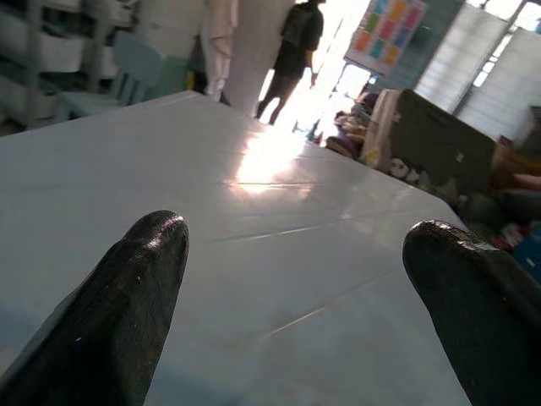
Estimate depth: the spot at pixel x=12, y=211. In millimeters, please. 291
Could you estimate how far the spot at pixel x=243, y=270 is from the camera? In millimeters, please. 335
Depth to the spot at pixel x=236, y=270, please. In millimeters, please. 331
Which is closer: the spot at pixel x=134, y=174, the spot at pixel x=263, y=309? spot at pixel x=263, y=309
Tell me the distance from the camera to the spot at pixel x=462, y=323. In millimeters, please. 76
